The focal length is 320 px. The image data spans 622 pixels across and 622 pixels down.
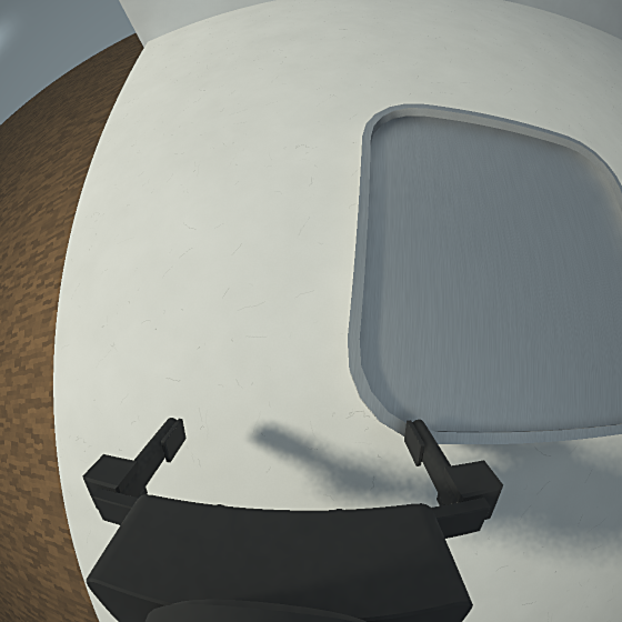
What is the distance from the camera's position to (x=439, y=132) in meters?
0.215

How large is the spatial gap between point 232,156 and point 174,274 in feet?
0.364

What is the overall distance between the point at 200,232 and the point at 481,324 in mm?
196

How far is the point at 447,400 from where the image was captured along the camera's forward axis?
0.157 m

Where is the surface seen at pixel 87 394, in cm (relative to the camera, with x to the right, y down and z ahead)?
(-16.5, 6.2, 18.7)

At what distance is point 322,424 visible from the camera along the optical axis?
164 millimetres

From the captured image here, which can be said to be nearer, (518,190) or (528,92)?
(518,190)

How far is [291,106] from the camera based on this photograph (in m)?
0.248

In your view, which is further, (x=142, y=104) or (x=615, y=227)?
(x=142, y=104)

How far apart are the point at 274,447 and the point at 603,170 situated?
0.360m

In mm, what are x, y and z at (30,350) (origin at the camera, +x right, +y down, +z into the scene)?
(-1410, 198, 1142)

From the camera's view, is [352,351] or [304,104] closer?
[352,351]

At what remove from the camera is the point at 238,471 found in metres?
0.161

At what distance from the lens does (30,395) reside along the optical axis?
1.067 m

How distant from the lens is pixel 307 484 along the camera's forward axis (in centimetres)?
15.5

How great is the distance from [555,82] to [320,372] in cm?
44.4

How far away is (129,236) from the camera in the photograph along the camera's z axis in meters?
0.224

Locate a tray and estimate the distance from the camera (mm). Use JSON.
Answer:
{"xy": [485, 280], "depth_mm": 174}
